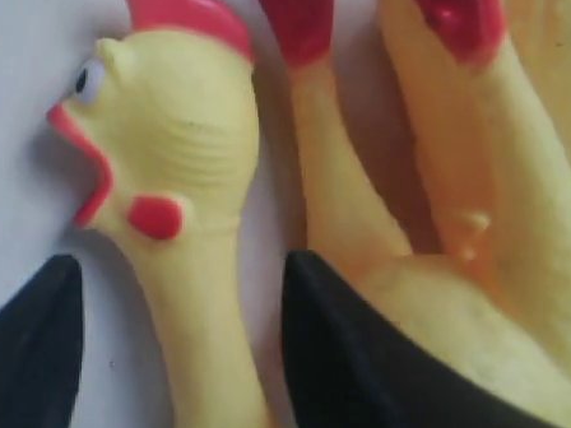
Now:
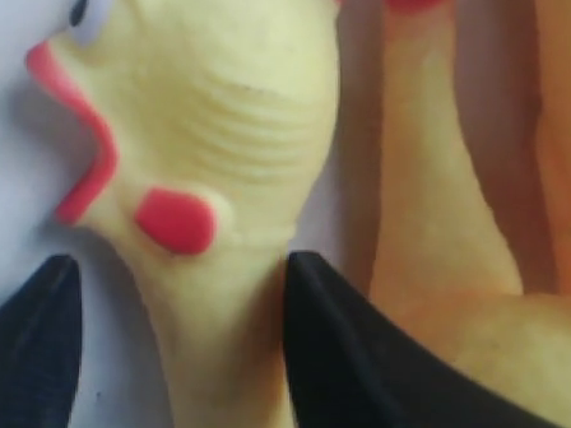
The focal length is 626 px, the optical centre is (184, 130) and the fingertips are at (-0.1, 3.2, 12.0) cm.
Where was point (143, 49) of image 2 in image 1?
[124, 104]
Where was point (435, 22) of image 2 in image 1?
[318, 71]
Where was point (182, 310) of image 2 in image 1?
[166, 282]
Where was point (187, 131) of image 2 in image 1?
[158, 156]
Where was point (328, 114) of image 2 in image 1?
[252, 137]
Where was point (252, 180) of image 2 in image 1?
[205, 185]
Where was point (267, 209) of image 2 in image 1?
[217, 205]
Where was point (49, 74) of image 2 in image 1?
[63, 125]
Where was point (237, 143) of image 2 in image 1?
[192, 161]
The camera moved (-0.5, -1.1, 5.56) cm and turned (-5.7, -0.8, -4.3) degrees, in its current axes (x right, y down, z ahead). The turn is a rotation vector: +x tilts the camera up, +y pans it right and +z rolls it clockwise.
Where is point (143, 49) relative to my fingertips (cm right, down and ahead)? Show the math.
Same point in image 1: (124, 104)
Lens distortion: small, but the shift is too small to rely on once the turn is undone
Depth by eye ~ 10.3 cm
Right of the camera = (x - centre x) * depth / focal length = (143 - 184) * 10.3 / 626 = -0.7 cm
Down from the camera = (y - centre y) * depth / focal length = (49 - 130) * 10.3 / 626 = -1.3 cm
From the fingertips = (right, down, depth) - fingertips = (-0.7, -1.3, 10.3) - (-0.1, 3.2, 12.0) = (-0.6, -4.5, -1.7) cm
Between the fingers? no
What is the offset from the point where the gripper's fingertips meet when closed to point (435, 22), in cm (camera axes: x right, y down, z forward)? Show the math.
Same point in image 1: (318, 71)
Lens distortion: small
With the camera's turn undone = (318, 71) rotated by (5.7, 0.8, 4.3) degrees = (336, 18)
Disparity in x = 336 - 435 = -99 px
Pixels from centre = 336 - 184 = 152 px
Depth = (focal length * move right - pixels from centre * move ahead) / disparity = (626 * (-0.5) - 152 * 5.56) / (-99) = (-313 - 845.12) / (-99) = -1158.12 / (-99) = 11.7 cm
Right of the camera = (x - centre x) * depth / focal length = (435 - 184) * 11.7 / 626 = 4.7 cm
Down from the camera = (y - centre y) * depth / focal length = (22 - 130) * 11.7 / 626 = -2.0 cm
From the fingertips = (right, down, depth) - fingertips = (4.7, -2.0, 11.7) - (-0.1, 3.2, 12.0) = (4.8, -5.2, -0.3) cm
Between the fingers? no
